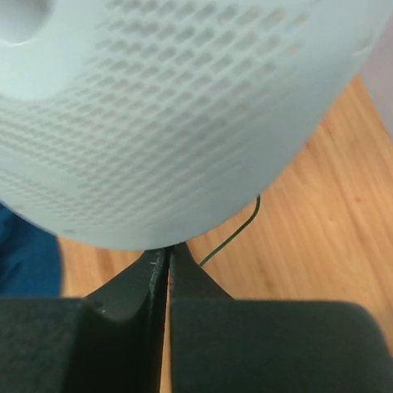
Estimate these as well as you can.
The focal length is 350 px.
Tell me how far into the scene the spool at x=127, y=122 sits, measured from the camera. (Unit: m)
0.081 m
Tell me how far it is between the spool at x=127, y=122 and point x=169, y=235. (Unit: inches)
1.5 in
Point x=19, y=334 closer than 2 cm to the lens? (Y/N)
N
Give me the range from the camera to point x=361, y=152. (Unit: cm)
50.7 cm
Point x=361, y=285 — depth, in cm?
44.0 cm
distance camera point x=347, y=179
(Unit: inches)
19.2 in
